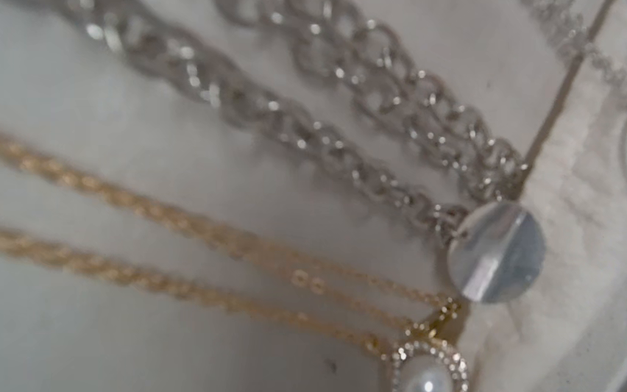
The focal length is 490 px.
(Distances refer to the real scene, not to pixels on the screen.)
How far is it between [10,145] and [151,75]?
1.6cm

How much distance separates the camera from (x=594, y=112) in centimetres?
10.3

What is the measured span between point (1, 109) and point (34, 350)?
28 mm

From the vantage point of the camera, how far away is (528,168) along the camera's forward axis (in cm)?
10.6

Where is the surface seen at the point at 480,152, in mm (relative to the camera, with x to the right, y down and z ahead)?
(34, -8, 95)

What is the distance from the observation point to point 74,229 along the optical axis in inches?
2.51

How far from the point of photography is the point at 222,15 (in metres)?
0.064

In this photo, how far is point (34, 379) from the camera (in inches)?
2.65

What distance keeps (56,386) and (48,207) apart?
23 millimetres

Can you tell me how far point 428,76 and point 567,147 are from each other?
48mm

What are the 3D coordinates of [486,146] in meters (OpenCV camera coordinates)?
(0.035, -0.009, 0.095)

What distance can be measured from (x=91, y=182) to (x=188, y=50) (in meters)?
0.018

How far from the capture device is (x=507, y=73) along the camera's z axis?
89 millimetres

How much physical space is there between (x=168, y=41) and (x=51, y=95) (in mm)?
13

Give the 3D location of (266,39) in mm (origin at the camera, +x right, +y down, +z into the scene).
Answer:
(-6, -19, 67)

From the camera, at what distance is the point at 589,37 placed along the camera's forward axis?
0.325 ft

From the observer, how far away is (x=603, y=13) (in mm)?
99

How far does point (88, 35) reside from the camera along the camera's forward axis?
0.191 feet
